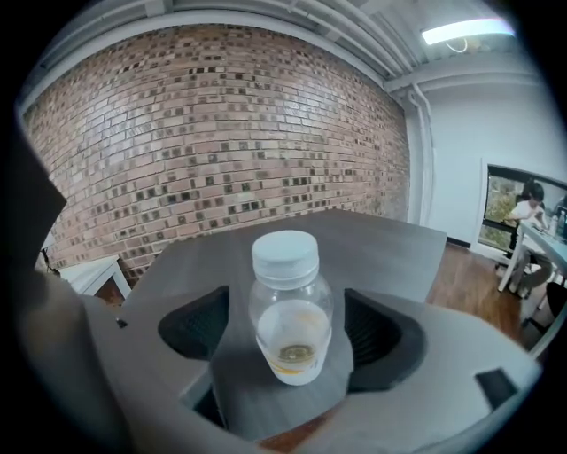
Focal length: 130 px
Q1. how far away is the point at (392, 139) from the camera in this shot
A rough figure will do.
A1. 135 cm

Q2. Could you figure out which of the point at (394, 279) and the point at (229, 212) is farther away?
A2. the point at (229, 212)

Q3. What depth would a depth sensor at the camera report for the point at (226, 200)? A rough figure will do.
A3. 71 cm

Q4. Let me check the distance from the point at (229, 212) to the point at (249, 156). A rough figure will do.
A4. 34 cm

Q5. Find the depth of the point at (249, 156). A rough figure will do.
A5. 71 cm

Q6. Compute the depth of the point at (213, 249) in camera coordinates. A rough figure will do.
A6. 51 cm

